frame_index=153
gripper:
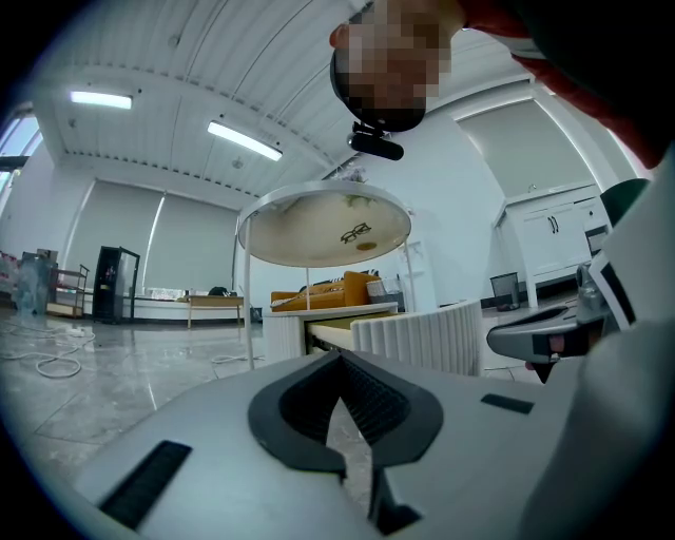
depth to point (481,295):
4.1 feet
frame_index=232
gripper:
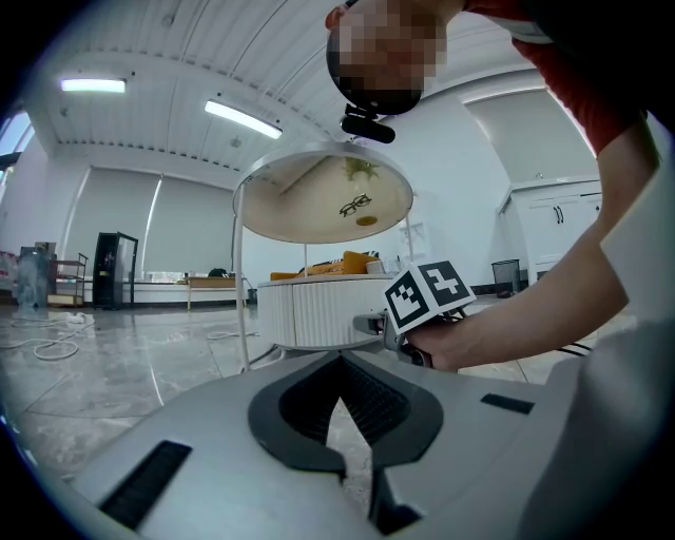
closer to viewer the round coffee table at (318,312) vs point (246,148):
the round coffee table at (318,312)
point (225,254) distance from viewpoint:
9.3 feet
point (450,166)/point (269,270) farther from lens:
point (269,270)
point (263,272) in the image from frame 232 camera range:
10.7 feet
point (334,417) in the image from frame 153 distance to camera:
0.8 feet
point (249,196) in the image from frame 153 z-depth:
10.7 feet
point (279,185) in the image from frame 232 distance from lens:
1.1 feet
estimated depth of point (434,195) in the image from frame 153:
5.3 feet
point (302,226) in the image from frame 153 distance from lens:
1.5 feet
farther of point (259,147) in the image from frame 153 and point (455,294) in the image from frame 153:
point (259,147) in the image from frame 153
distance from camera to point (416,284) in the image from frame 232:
0.5 feet
